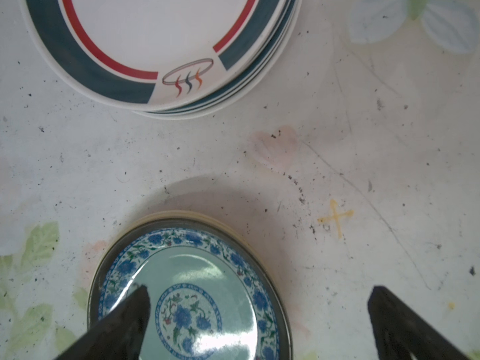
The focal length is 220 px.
the blue-patterned plate at [218, 317] horizontal side vs hand:
left
the blue-patterned plate at [218, 317] offset from the jaw tips along pointing direction (mm):
39
Image vertical correction to aim the jaws at the blue-patterned plate at [218, 317]:
down
